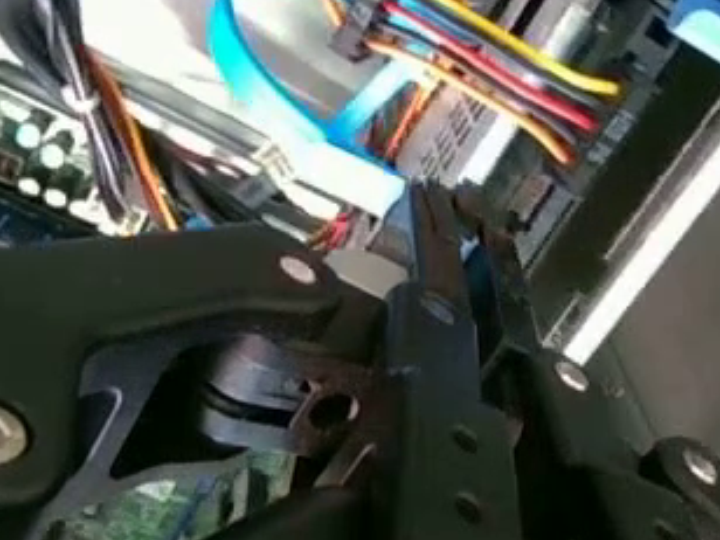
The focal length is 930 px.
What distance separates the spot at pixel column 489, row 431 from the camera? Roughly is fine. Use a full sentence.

The distance from the camera to the spot at pixel column 489, row 431 is 96 mm.

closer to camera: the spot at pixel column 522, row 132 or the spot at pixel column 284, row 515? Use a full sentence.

Weighing the spot at pixel column 522, row 132 against the spot at pixel column 284, row 515 for camera distance, the nearer is the spot at pixel column 284, row 515.

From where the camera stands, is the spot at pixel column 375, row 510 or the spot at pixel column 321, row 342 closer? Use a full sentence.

Comparing the spot at pixel column 375, row 510 with the spot at pixel column 321, row 342, the nearer to the camera is the spot at pixel column 375, row 510.

